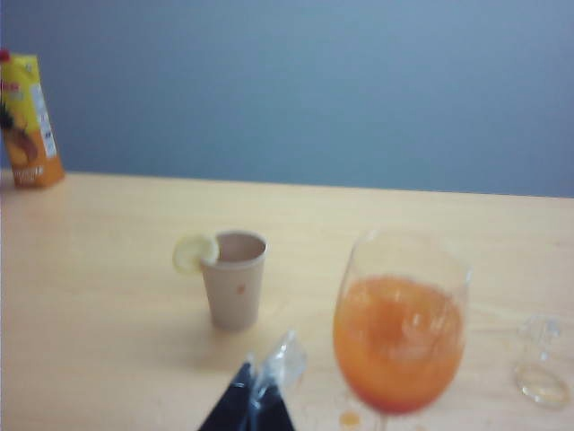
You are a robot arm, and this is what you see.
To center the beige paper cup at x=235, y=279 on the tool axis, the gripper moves 5.4cm left and 17.9cm down.
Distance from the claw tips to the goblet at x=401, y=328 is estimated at 15.1cm.
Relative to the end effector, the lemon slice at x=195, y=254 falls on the left.
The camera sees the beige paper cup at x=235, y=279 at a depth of 41.6cm.
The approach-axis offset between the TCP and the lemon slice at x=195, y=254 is 27.9cm.
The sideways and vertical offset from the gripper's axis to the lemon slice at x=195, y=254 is 9.5cm left and 15.6cm down.
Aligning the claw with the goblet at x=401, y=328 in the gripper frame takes 6.8cm right and 8.5cm down.
